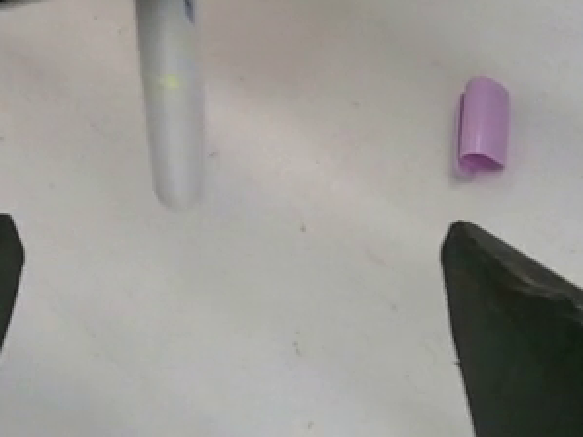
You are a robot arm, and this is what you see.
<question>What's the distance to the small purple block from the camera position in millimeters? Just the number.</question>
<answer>336</answer>
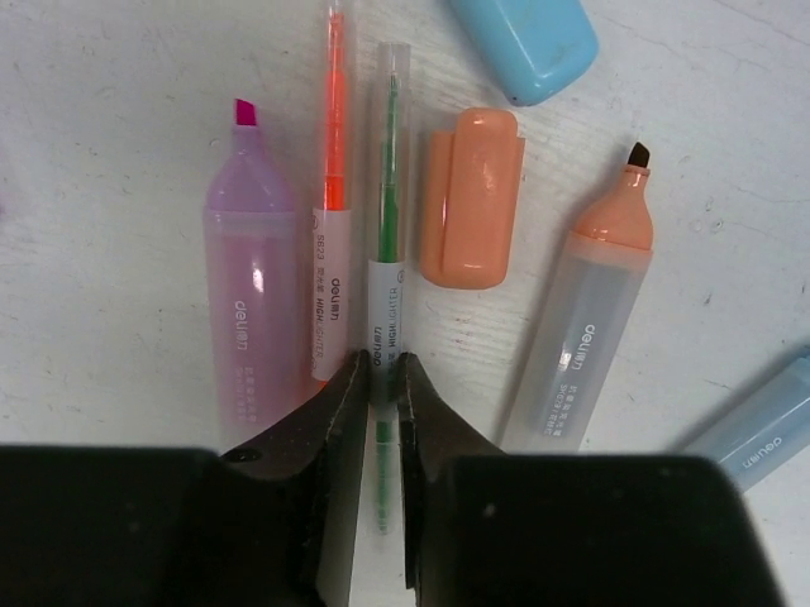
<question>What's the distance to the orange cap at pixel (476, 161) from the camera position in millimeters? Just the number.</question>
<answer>116</answer>
